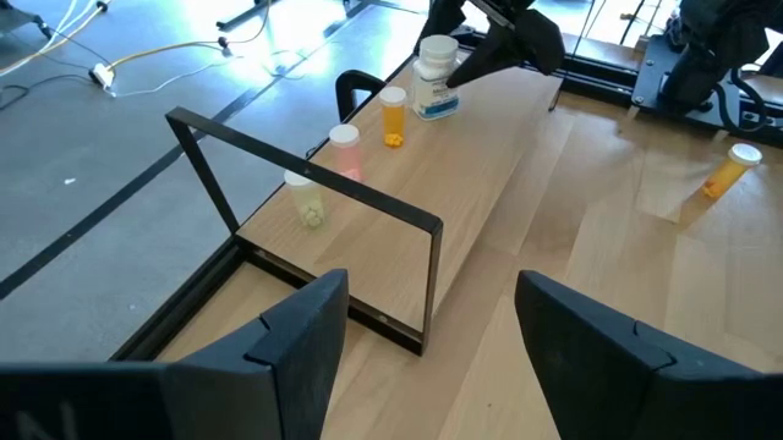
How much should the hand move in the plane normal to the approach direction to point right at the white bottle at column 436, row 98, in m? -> Right: 0.036 m, up: 0.036 m.
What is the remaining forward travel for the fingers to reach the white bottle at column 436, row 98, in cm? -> 37.5 cm.
